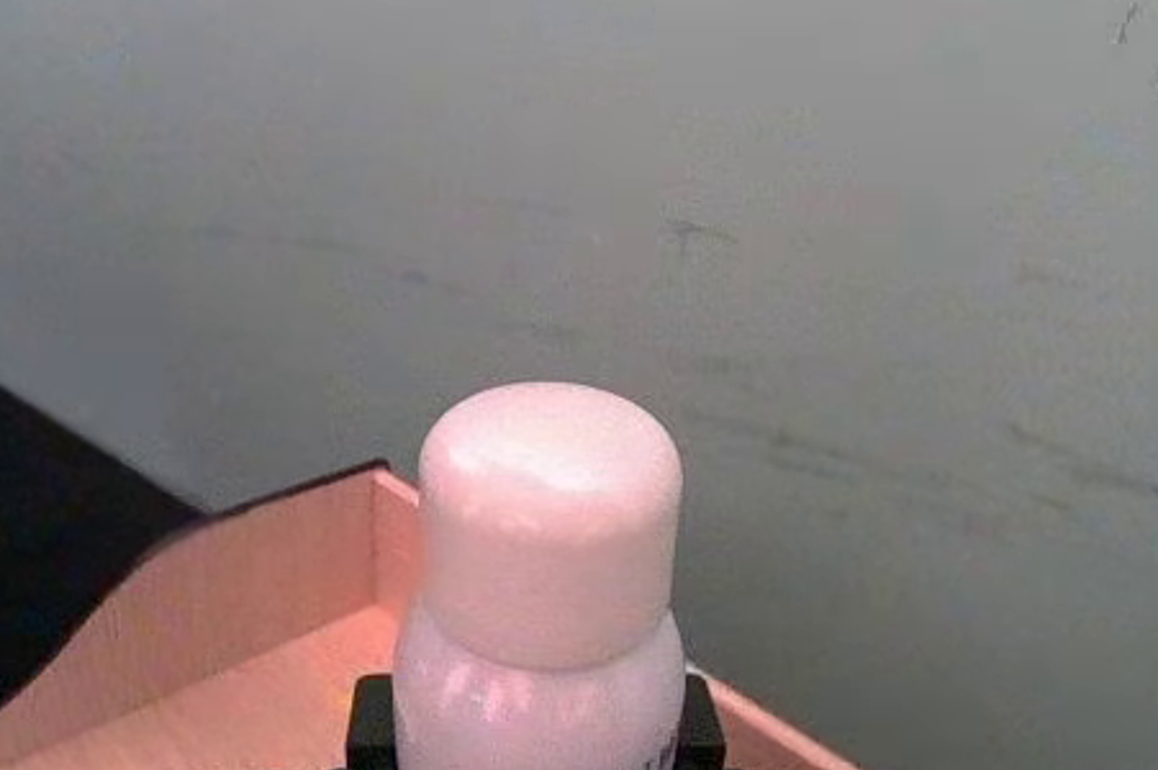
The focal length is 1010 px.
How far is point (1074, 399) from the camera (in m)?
0.255
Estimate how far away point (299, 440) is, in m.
0.498
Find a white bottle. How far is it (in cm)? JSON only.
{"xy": [537, 663], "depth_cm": 12.1}
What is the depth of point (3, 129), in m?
0.618
